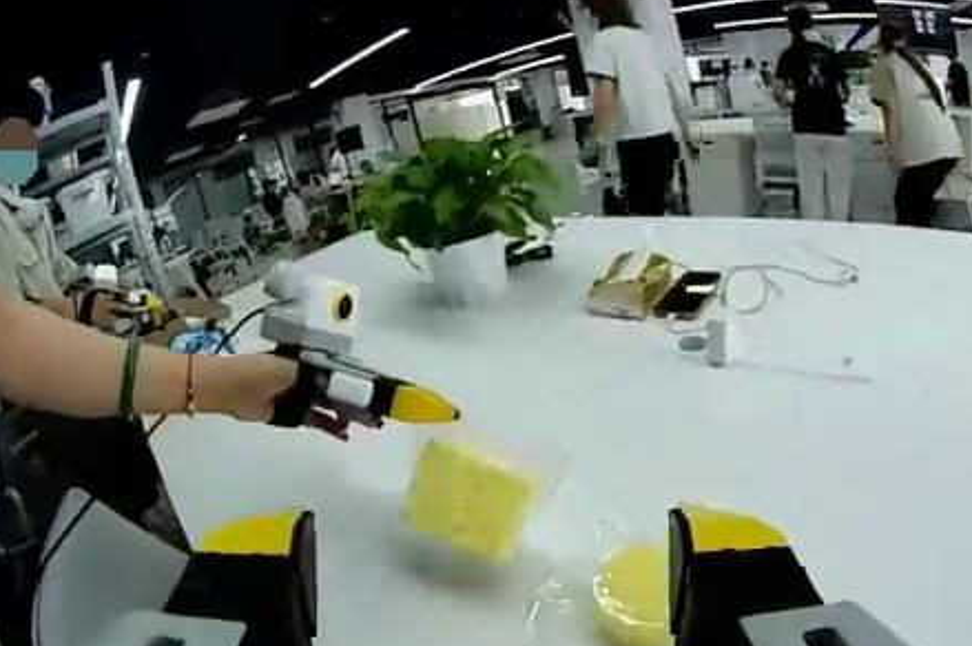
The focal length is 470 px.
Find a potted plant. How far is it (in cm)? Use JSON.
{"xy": [455, 198], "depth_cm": 76.7}
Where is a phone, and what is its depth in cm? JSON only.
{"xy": [691, 295], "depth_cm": 68.7}
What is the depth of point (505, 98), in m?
5.429
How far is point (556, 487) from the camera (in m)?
0.422
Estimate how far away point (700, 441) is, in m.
0.422
